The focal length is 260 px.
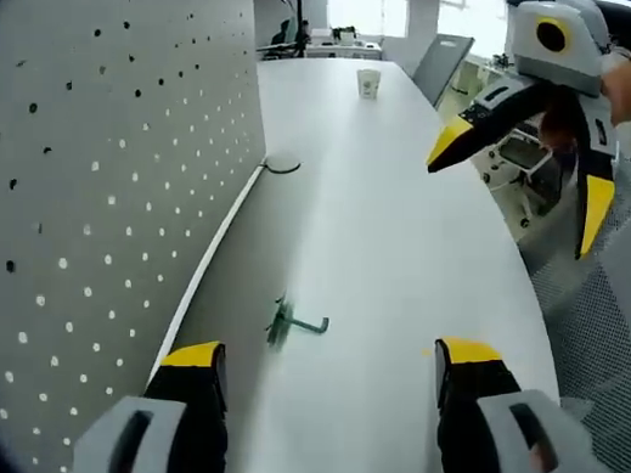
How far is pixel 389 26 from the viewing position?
12.270ft

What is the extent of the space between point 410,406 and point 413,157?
1.215 feet

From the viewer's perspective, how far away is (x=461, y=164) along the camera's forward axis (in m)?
0.38

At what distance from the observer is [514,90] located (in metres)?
0.13

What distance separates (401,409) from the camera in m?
0.15

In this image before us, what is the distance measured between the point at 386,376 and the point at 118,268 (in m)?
0.20

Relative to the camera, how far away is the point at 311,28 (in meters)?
3.82

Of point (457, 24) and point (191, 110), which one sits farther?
point (457, 24)

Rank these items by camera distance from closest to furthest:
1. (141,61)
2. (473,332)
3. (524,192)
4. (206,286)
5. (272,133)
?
1. (141,61)
2. (473,332)
3. (206,286)
4. (272,133)
5. (524,192)

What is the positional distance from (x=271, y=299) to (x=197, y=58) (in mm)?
227

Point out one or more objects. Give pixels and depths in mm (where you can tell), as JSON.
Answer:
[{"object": "pegboard", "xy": [82, 170]}, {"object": "green hook", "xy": [288, 321], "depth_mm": 200}]

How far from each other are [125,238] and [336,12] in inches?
220.66

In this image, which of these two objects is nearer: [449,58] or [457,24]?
[449,58]

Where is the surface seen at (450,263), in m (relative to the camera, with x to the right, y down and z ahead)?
(0.139, 0.029, 0.239)

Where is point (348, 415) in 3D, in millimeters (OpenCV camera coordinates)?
(21, 127, 150)

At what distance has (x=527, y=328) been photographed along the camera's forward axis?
0.17 m

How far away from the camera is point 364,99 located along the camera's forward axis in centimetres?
65.0

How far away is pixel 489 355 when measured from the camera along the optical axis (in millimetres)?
76
